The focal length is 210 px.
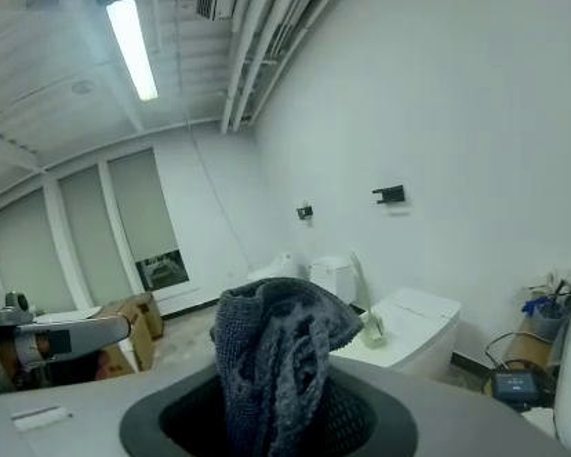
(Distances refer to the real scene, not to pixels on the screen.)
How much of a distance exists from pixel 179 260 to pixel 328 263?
234.2cm

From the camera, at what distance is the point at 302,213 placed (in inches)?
92.05

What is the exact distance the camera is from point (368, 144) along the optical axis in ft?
4.41

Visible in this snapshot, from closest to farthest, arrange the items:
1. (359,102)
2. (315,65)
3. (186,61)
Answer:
(359,102) < (315,65) < (186,61)

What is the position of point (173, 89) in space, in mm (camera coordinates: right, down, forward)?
(-1355, -1771, 2142)

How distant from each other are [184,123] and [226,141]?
0.71m

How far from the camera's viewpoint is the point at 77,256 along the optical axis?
2.31 meters

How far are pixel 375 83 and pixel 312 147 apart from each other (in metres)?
0.89

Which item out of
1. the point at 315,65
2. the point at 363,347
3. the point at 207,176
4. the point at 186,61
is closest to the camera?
the point at 363,347

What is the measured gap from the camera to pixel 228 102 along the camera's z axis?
229.6cm

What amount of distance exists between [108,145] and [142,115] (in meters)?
0.73

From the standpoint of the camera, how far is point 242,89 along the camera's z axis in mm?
2213

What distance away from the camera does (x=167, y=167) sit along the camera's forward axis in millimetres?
2801

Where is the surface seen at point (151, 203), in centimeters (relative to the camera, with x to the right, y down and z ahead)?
(-202.3, -41.0, 278.0)

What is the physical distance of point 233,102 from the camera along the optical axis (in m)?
2.53

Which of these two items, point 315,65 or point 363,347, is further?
point 315,65

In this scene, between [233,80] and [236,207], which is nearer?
[233,80]

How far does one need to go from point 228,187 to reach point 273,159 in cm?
83.1

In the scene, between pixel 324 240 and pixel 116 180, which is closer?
pixel 324 240

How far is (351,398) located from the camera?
0.06 metres

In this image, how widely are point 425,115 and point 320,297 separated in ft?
4.17

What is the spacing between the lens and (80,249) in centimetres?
233.4

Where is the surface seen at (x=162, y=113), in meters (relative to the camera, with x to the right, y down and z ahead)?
(-1.724, -1.681, 2.510)
